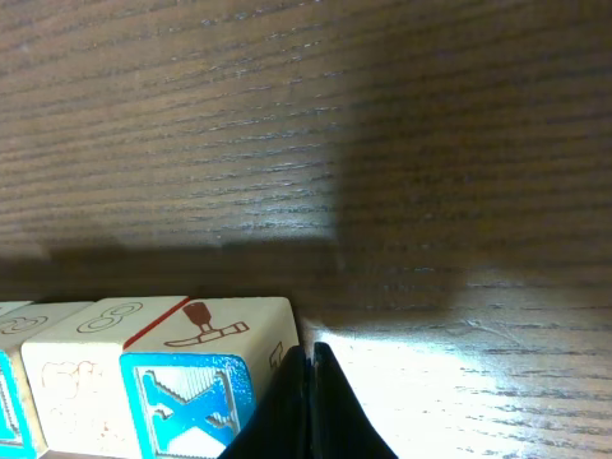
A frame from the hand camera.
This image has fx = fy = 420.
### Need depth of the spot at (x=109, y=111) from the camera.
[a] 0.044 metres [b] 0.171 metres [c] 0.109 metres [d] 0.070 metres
c

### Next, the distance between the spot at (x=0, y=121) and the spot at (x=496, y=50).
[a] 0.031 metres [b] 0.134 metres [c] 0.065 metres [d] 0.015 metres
b

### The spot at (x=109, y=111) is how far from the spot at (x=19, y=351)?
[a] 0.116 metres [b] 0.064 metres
b

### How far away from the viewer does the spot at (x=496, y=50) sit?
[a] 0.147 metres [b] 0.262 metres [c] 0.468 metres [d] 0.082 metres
d

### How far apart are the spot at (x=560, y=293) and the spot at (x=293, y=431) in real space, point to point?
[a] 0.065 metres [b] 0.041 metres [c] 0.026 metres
a

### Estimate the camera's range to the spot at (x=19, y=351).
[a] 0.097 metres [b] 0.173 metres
a

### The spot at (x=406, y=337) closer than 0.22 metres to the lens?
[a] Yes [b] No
a

